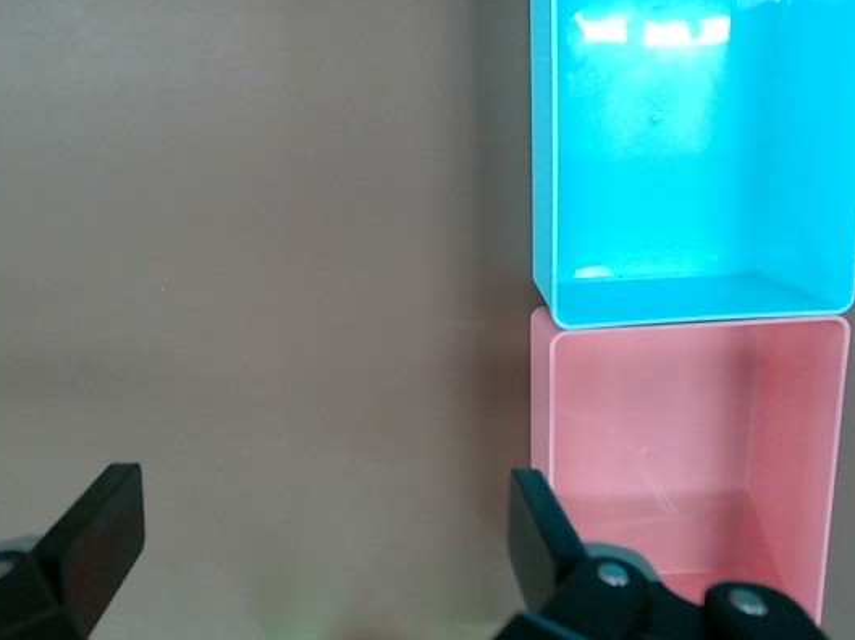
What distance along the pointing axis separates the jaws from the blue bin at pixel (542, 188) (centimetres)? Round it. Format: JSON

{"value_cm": 37}

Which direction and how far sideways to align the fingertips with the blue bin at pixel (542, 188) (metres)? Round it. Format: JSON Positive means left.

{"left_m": -0.16}

